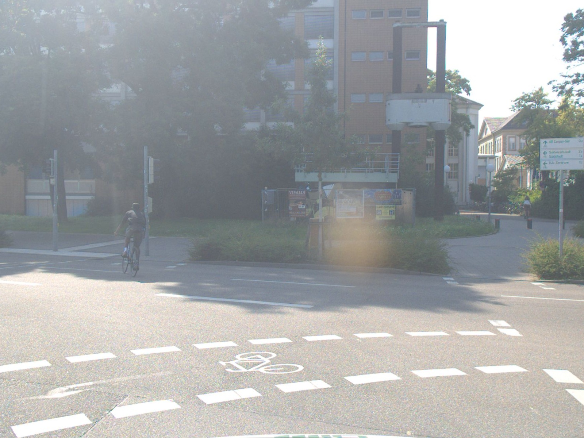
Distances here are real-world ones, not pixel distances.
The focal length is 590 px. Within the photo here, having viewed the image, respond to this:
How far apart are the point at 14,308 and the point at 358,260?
950cm

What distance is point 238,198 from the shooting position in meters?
35.5

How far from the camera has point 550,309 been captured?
32.3 ft

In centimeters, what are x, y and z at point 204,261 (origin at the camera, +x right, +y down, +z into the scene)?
(-263, 121, 1776)

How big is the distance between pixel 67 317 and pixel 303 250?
29.9 feet

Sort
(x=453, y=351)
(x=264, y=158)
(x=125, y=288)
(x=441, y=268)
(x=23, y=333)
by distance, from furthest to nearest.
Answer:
(x=264, y=158), (x=441, y=268), (x=125, y=288), (x=23, y=333), (x=453, y=351)

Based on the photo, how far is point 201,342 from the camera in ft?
22.9

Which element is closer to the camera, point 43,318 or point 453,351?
point 453,351

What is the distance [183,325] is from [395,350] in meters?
2.92

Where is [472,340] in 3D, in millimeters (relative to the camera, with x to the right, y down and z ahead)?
(2249, 1438, 7343)

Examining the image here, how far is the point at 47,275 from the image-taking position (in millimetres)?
14017

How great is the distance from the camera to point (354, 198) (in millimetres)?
26234

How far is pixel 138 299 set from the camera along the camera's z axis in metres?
10.4

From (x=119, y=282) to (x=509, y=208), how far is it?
5243 centimetres

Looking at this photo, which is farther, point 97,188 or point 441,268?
point 97,188

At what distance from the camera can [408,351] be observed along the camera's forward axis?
22.4 feet

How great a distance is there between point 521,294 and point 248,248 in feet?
27.0

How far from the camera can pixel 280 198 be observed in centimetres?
3625

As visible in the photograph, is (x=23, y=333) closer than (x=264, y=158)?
Yes

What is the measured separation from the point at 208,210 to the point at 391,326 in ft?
116

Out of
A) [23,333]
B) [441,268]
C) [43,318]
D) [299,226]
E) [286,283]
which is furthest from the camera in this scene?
[299,226]

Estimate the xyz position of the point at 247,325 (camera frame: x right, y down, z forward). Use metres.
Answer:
(-0.61, 1.38, 8.02)

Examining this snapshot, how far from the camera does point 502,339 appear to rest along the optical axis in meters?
7.42
